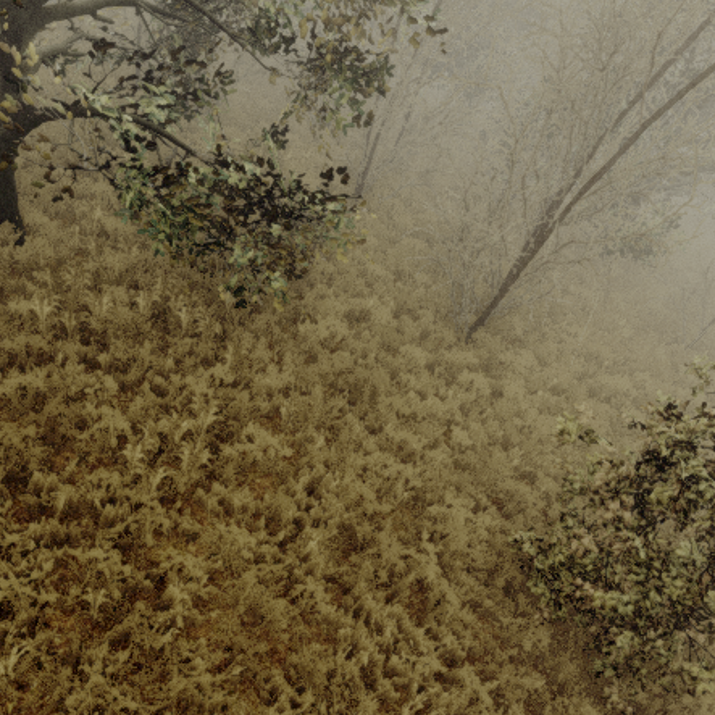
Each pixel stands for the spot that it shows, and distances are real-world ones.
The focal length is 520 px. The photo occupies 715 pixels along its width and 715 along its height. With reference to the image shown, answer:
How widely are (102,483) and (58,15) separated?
6197 mm

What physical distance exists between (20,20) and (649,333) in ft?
46.7

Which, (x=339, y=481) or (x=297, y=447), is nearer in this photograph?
(x=339, y=481)

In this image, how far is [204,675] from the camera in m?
4.15

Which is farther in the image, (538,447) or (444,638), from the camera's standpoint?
(538,447)

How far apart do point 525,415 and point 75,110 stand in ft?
27.0

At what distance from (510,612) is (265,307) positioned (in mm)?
5819

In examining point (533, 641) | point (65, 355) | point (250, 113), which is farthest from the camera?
point (250, 113)

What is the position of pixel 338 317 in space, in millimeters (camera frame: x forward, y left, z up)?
(9483, 375, 725)

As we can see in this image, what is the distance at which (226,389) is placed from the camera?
695 centimetres

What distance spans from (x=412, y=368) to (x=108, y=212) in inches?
238

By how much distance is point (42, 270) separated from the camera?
7.49 m

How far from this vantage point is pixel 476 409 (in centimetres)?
875

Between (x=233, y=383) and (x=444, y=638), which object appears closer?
(x=444, y=638)

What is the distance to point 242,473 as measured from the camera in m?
5.87

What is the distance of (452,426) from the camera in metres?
7.94

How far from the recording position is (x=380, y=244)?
1235cm

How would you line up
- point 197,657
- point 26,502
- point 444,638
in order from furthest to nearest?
point 444,638
point 26,502
point 197,657

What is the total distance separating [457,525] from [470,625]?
1.06 metres

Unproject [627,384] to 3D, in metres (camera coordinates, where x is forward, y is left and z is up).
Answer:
(10.58, -5.31, -0.56)

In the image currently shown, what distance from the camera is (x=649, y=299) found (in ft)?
51.9

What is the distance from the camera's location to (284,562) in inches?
212

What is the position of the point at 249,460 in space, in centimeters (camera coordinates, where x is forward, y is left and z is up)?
(603, 129, -123)
